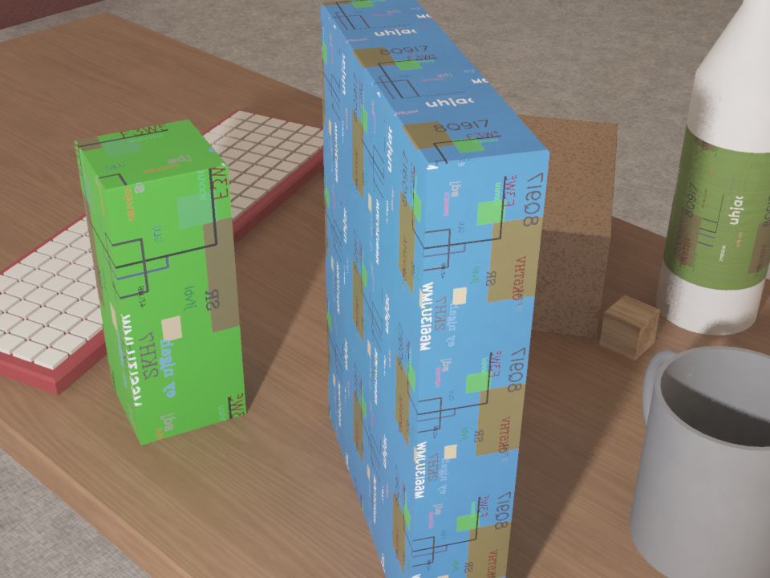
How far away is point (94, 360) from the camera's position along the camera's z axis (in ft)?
2.559

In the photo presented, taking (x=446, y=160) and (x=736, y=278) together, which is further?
(x=736, y=278)

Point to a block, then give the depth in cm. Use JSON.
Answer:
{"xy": [629, 327], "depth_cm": 78.6}

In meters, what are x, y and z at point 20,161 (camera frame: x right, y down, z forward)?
(-0.344, -0.120, 1.045)

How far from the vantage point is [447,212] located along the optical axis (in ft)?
1.457

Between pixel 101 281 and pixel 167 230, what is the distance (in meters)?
0.082

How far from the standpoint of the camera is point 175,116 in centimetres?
113.3

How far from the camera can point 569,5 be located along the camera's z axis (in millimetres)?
3738

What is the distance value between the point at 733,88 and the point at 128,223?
0.398m

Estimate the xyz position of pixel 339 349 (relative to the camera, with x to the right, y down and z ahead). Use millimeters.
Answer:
(-27, 37, 668)

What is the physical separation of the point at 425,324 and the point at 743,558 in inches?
10.09

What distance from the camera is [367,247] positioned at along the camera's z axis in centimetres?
55.4

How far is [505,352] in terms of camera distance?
49.2cm

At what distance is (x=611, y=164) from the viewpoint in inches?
33.90

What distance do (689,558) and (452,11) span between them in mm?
3242

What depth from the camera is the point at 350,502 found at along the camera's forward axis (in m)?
0.673

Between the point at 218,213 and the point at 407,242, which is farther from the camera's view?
the point at 218,213
